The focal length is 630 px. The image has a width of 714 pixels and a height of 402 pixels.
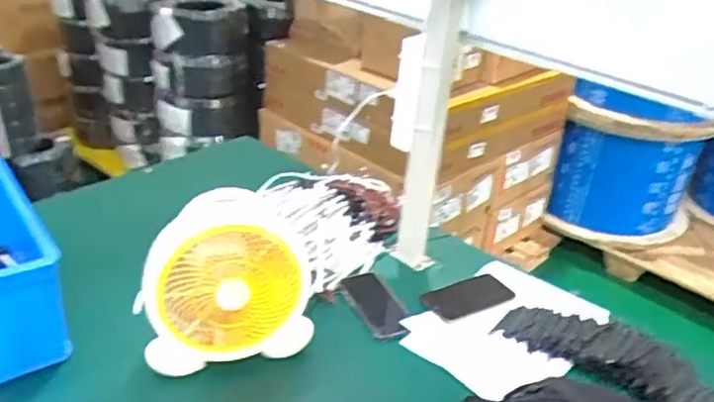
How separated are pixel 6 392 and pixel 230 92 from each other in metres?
1.433

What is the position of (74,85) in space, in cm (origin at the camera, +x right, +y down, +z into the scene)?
(-106.5, -43.5, 238.7)

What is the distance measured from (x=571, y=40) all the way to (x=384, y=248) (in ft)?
1.540

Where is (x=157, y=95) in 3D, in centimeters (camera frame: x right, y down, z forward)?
(-68.8, -36.3, 218.4)

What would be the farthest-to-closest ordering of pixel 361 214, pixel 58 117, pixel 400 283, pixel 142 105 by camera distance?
pixel 58 117
pixel 142 105
pixel 361 214
pixel 400 283

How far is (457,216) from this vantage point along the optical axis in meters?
1.983

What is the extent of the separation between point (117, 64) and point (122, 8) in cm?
21.6

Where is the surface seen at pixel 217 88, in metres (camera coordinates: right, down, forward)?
(-0.464, -0.372, 2.100)

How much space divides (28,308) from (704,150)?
7.722 ft

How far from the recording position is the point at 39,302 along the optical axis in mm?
821

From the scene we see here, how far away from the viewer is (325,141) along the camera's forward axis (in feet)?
6.772

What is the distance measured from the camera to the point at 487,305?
40.75 inches

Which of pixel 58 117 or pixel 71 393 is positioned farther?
pixel 58 117

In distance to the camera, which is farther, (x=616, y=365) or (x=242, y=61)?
(x=242, y=61)

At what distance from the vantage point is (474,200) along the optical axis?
6.482ft

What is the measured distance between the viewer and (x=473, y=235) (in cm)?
212.0

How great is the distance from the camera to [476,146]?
190.6 cm

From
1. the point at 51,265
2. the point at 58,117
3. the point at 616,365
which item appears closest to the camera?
the point at 51,265

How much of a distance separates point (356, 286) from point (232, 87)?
1.238 m

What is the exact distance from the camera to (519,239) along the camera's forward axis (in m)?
2.333

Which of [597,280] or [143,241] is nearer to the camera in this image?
[143,241]

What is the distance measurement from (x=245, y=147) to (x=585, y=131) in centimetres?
142.4

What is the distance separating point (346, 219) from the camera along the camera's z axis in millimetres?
1164
